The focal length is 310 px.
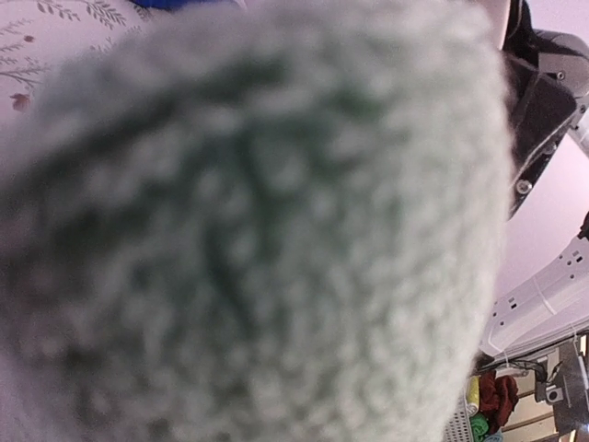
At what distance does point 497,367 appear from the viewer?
586 millimetres

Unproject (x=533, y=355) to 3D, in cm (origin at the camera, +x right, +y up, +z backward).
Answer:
(57.1, -32.9, -54.0)

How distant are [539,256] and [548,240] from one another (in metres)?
0.041

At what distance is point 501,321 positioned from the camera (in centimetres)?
32.6

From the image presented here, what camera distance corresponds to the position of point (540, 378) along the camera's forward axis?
1.795 feet

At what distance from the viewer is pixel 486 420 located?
1.762 ft

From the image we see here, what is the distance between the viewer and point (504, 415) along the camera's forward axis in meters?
0.529

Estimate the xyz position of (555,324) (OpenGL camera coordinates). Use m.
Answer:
(0.603, -0.247, -0.513)

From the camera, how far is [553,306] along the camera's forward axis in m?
0.282

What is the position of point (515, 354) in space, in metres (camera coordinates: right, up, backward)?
(0.524, -0.323, -0.556)

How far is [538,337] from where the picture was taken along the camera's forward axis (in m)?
0.534

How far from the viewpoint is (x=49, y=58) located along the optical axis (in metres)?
0.124

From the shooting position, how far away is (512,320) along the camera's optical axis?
1.027ft

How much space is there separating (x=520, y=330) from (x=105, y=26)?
1.732ft
